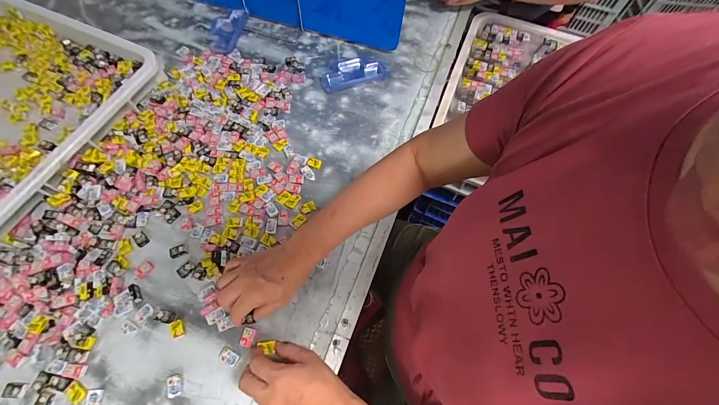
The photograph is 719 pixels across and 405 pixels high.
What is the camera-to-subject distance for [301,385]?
14.86 inches

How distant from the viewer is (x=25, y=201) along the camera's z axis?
1.579 feet

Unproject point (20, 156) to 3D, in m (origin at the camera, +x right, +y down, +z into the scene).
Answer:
(-0.586, -0.080, 0.530)

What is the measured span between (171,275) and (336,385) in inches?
12.21

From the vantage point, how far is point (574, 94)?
23.1cm

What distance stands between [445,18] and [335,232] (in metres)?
0.669

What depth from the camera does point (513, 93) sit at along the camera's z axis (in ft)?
0.948

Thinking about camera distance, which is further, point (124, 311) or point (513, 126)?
point (124, 311)

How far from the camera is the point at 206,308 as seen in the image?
461mm

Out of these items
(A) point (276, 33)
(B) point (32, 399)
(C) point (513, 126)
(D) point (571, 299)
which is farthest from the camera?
(A) point (276, 33)

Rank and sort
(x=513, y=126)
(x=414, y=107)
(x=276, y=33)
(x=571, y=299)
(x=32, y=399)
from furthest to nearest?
(x=276, y=33), (x=414, y=107), (x=32, y=399), (x=513, y=126), (x=571, y=299)

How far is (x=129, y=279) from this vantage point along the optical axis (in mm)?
483

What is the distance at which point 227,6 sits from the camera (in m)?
0.760

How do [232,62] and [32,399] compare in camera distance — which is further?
[232,62]

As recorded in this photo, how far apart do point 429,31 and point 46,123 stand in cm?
82.3

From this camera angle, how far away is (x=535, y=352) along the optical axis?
0.216 metres

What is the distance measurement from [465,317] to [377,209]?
0.662 feet

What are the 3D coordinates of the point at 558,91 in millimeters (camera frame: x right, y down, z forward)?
(157, -88, 242)

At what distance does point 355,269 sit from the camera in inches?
19.84

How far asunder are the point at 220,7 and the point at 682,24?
86.0 centimetres

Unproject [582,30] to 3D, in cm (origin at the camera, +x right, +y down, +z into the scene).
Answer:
(107.5, -82.8, 147.8)

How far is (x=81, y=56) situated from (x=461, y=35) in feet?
2.785

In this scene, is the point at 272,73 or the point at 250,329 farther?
the point at 272,73
